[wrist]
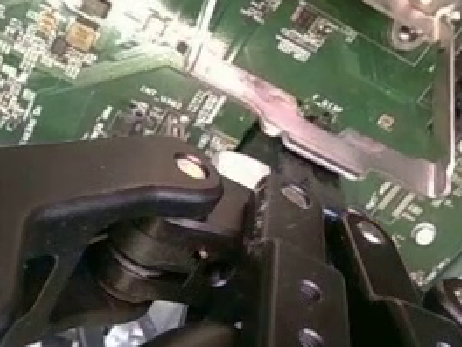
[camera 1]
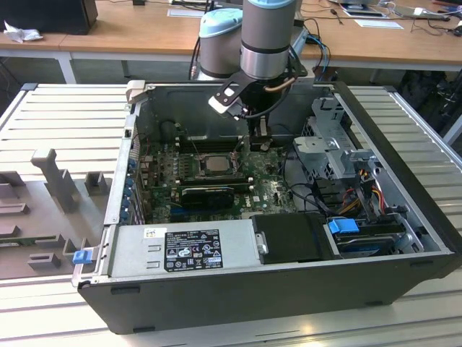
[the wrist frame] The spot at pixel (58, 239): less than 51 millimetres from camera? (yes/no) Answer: No
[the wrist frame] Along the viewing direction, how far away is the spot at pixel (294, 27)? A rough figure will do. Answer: 189 millimetres
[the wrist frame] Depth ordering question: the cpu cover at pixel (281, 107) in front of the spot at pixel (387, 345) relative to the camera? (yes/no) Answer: No
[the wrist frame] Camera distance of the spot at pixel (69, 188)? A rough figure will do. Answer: 95 millimetres
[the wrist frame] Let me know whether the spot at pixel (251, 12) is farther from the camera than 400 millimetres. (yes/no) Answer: No
